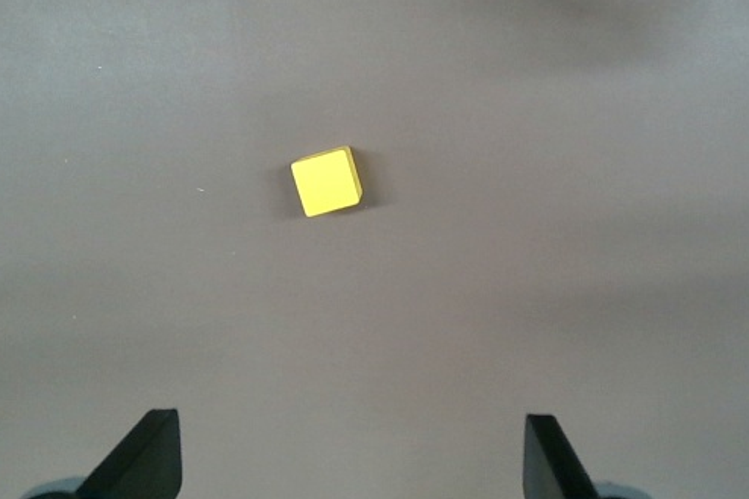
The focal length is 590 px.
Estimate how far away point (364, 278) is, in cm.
57.8
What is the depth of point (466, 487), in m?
0.623
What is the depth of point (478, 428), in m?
0.609
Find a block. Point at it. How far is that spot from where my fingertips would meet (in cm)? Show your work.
Where the fingertips would meet: at (357, 428), depth ≈ 16.4 cm
Block: at (325, 182), depth ≈ 50.9 cm
Forward = object depth - fingertip depth = 50.9 - 16.4 = 34.5 cm
Right of the fingertips ≈ -5.1 cm
Down from the fingertips ≈ -8.7 cm
Distance = √(forward² + right² + down²) = √(34.5² + (-5.1)² + (-8.7)²) = 35.9 cm
